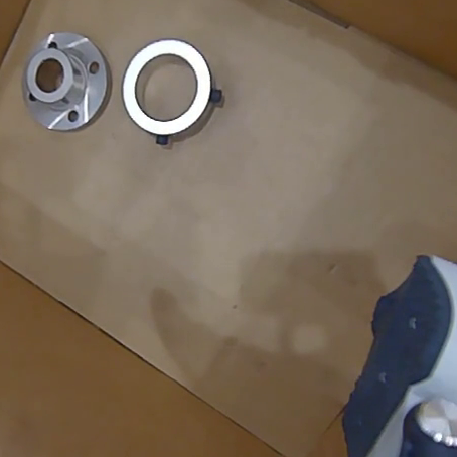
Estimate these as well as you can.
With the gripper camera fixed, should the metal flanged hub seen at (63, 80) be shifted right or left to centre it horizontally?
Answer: Right.
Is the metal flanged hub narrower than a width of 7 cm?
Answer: Yes.
